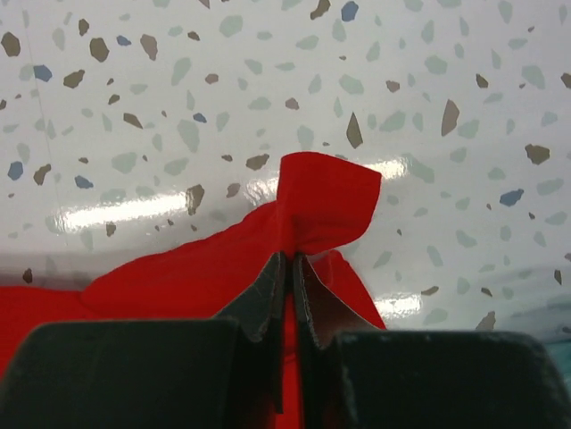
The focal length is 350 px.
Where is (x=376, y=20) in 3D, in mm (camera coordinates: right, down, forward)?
(65, -153, 267)

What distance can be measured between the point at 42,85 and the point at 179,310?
210 mm

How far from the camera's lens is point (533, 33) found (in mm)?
265

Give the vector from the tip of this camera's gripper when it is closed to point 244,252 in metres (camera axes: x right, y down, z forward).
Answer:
(-0.033, 0.005, 0.102)

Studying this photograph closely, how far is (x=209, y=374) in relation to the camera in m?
0.031

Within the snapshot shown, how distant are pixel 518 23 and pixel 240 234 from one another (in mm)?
266

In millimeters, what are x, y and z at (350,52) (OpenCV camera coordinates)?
(44, -129, 269)

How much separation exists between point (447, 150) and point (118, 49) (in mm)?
270

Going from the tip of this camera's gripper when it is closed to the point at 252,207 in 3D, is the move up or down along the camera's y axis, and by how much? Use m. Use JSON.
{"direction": "up", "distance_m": 0.028}

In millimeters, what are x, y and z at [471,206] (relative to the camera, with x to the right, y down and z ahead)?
(141, -11, 276)

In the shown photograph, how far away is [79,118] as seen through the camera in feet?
0.910

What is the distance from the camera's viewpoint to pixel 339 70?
270 millimetres

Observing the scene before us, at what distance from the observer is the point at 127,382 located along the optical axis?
0.030m

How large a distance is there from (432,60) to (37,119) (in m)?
0.315

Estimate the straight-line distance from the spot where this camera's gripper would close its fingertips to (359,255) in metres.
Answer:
0.143

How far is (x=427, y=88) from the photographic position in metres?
0.270

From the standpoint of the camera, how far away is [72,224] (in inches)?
11.18

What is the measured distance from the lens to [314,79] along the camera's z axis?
0.271 meters

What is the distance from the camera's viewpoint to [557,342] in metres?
0.275

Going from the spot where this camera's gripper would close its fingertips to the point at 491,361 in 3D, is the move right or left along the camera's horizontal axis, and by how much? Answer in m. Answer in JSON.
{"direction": "right", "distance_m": 0.019}

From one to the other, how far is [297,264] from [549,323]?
0.870 feet

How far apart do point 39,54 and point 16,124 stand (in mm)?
59
